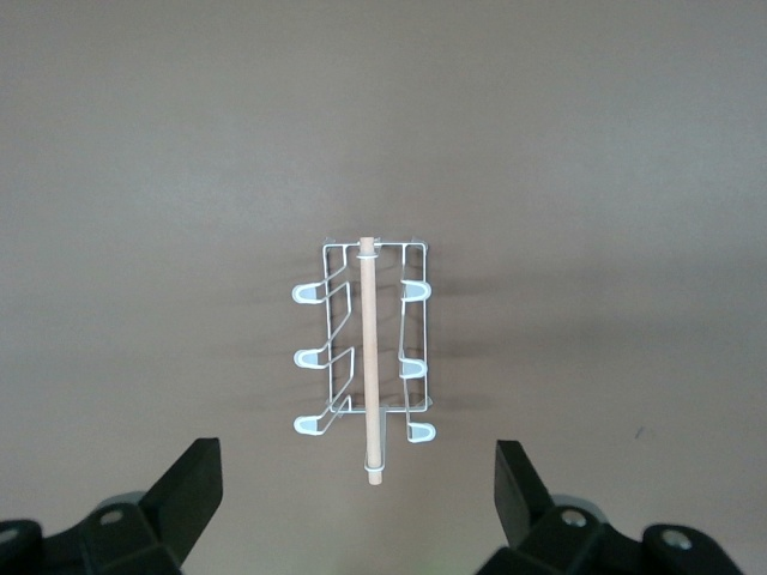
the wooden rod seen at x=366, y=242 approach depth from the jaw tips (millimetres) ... 277
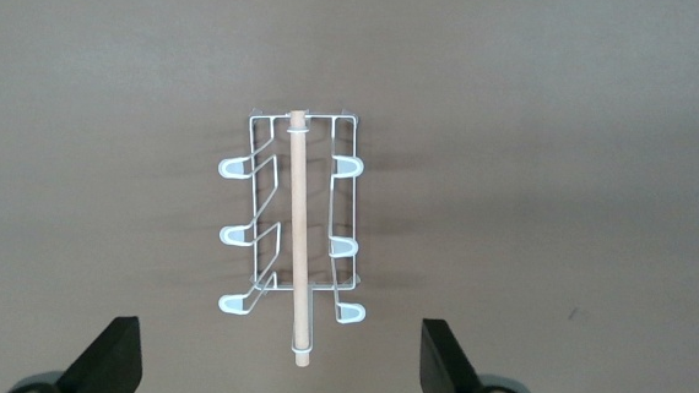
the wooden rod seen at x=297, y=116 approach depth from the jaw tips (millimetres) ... 269
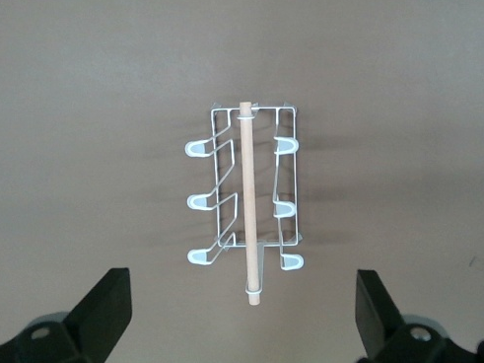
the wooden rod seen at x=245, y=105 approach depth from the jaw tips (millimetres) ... 281
